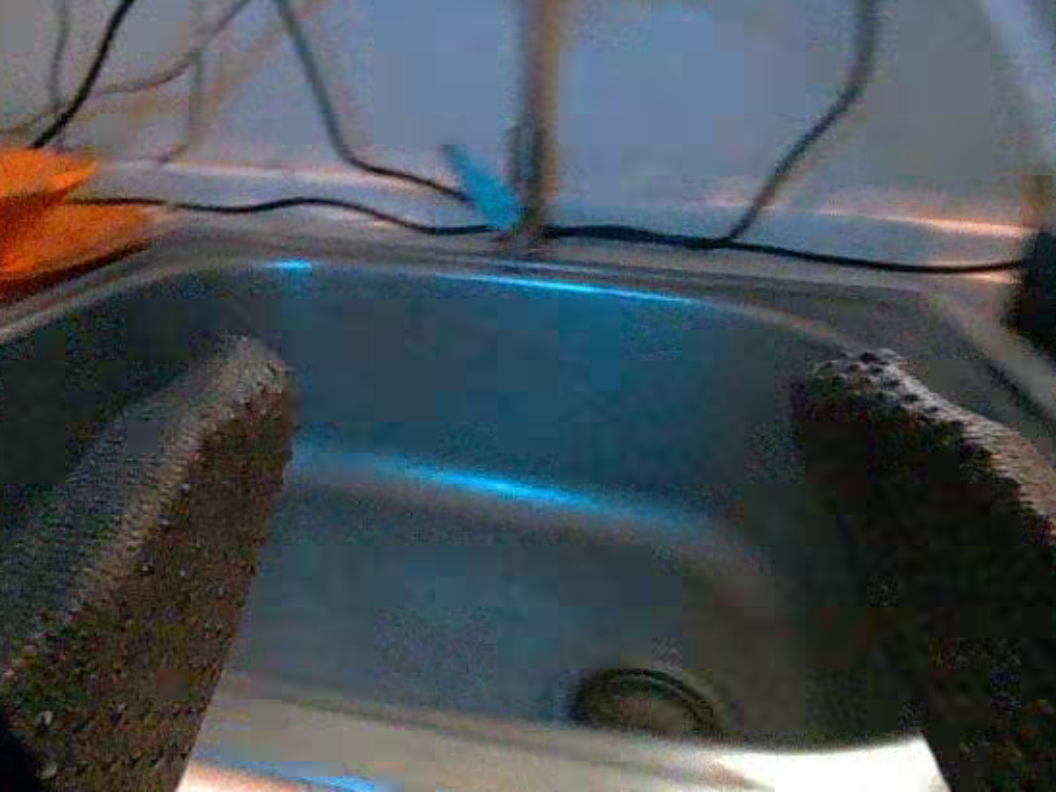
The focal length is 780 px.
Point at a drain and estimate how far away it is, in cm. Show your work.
Position in the image: (615, 700)
Edge pixels: (577, 692), (715, 712)
Size in pixels = √((715 - 577)² + (712 - 692)²) = 139 px
Physical size ≈ 7.5 cm
Distance = focal length · physical size / size in pixels = 780 · 7.5 / 139 = 42.1 cm
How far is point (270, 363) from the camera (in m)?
0.093
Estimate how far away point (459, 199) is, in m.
0.578
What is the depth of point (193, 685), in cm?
7.2
